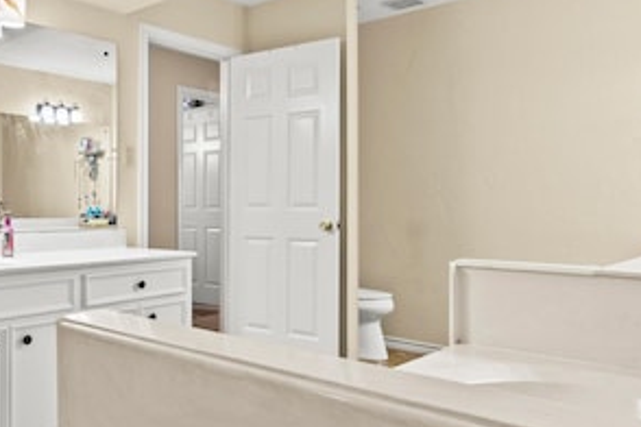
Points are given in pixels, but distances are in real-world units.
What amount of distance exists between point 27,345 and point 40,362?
102mm

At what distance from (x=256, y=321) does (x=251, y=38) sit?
192 centimetres

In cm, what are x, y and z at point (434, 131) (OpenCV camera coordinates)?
(72, -56, 445)

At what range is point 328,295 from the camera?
12.3 feet

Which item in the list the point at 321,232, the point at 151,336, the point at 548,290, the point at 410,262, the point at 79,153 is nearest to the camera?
the point at 151,336

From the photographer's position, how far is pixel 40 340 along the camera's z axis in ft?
7.59

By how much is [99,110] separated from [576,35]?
2.78 metres

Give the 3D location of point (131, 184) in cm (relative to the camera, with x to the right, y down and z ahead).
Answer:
(-109, -17, 340)

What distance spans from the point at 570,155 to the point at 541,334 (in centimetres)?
240

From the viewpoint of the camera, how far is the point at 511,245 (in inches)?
165

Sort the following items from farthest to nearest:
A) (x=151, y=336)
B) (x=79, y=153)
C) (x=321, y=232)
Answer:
(x=321, y=232) → (x=79, y=153) → (x=151, y=336)

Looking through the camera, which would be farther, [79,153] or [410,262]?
[410,262]

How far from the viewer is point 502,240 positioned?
422cm

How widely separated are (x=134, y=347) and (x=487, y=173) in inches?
145

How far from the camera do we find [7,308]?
2.18 m

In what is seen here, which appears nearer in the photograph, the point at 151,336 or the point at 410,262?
the point at 151,336

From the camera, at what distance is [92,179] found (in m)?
3.20

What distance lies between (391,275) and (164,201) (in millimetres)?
2153

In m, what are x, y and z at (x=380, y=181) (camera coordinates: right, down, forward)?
(0.39, -0.23, 4.67)

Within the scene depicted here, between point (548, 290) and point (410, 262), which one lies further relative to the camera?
point (410, 262)

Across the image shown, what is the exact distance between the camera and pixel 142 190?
11.4 feet

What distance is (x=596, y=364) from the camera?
5.87 ft

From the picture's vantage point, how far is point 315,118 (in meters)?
3.82
